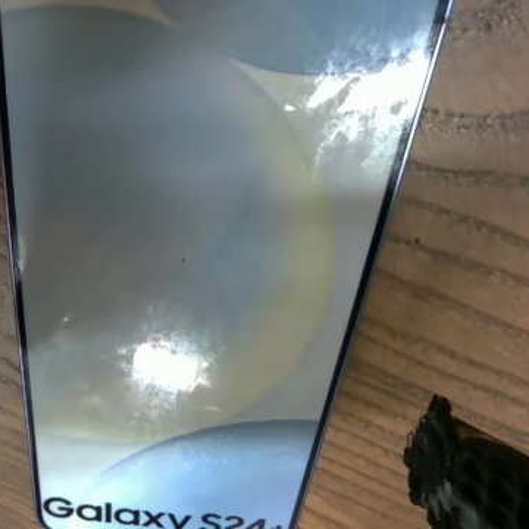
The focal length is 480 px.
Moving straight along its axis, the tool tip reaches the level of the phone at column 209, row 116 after 0.02 metres.
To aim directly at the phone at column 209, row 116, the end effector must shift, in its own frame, up.
